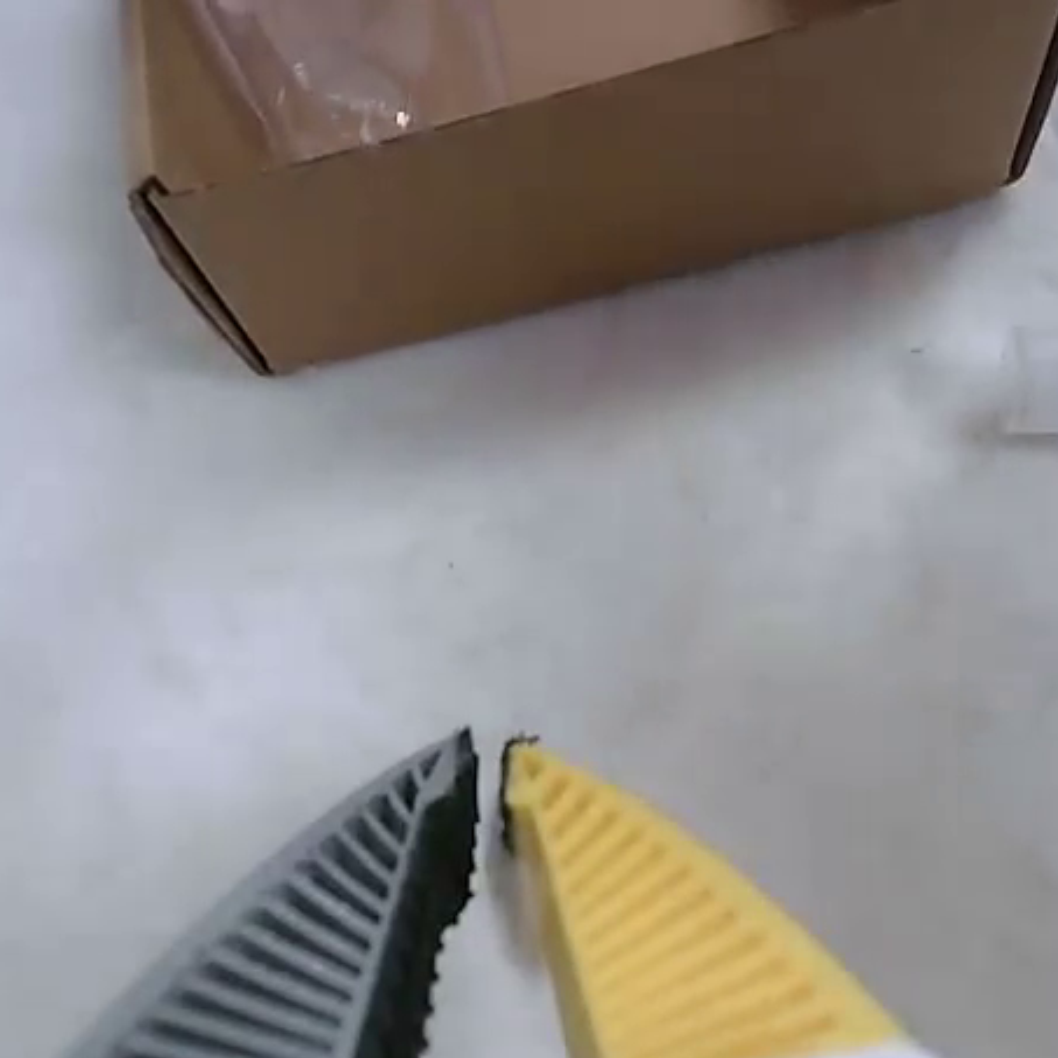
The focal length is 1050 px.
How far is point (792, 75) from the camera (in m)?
0.170
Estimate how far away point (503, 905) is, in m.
0.162
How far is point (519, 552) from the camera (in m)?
0.193
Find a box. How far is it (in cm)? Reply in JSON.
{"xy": [596, 164], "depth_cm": 18.0}
